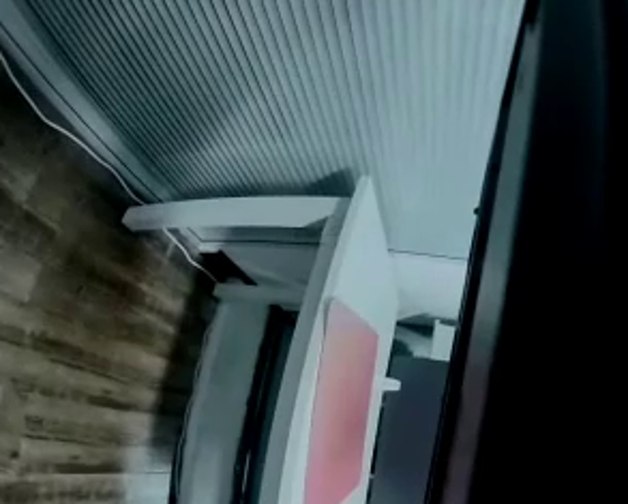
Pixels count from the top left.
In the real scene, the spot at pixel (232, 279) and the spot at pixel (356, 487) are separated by 971mm, point to point.
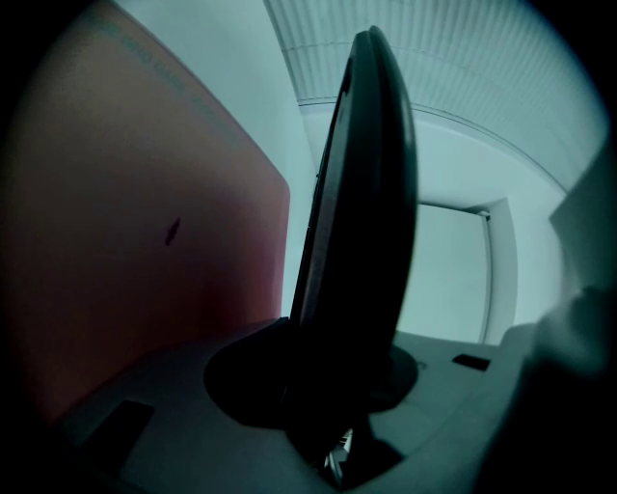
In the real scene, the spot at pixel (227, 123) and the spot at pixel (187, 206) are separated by 94mm, point to point.
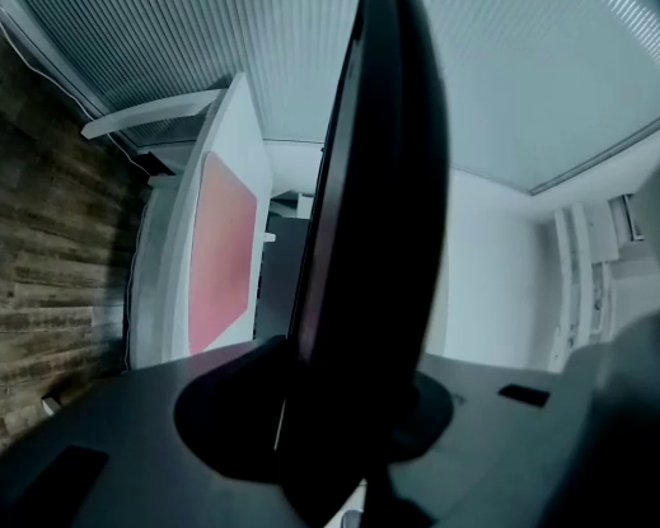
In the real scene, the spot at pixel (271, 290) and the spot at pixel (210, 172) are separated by 597mm, point to point.
